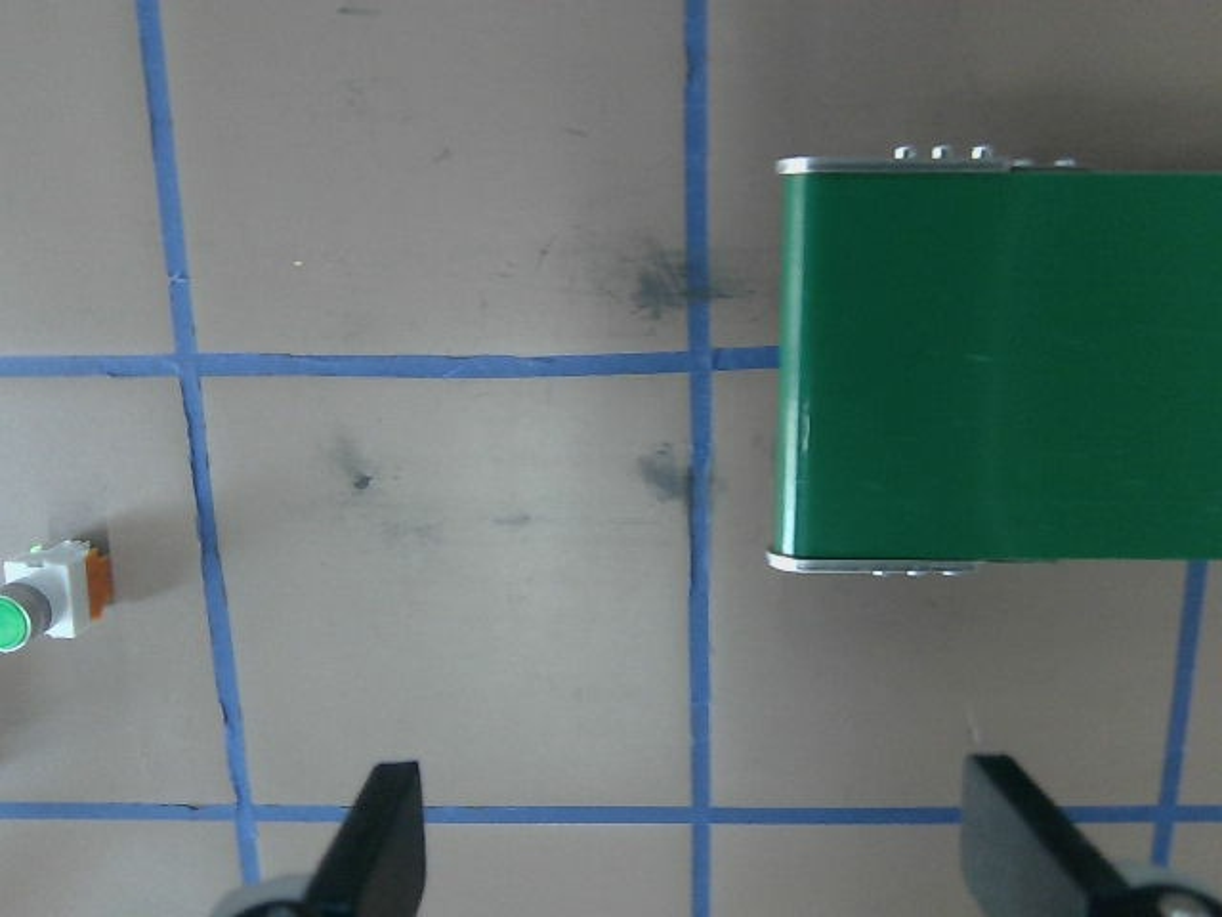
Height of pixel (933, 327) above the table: 7cm
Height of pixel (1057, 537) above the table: 7cm
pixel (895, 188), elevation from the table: 7cm
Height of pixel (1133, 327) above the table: 7cm
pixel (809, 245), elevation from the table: 7cm
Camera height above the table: 41cm
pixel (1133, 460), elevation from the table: 7cm
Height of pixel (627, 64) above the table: 0cm
